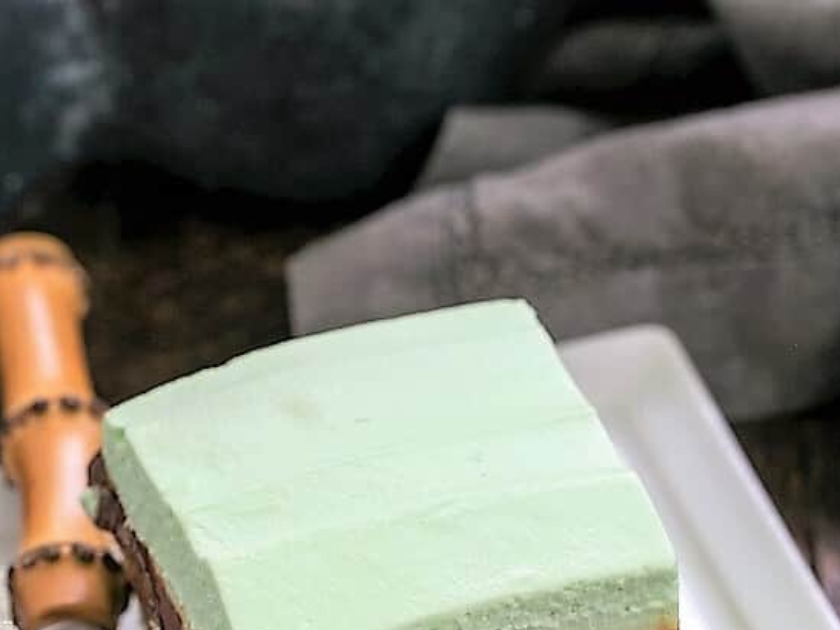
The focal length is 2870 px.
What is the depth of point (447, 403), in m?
0.442
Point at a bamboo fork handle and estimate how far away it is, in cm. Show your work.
Position in the image: (46, 431)
Edges: (22, 234), (71, 618)
Size in the image = √((71 - 22)² + (618 - 234)²) = 387 px
Physical size ≈ 6.7 cm
Distance from the camera = focal length × physical size / size in the image = 2870 × 6.7 / 387 = 49.7 cm
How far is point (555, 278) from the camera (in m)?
0.526
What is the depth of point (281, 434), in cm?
43.8
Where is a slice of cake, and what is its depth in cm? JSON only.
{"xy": [398, 600], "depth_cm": 41.2}
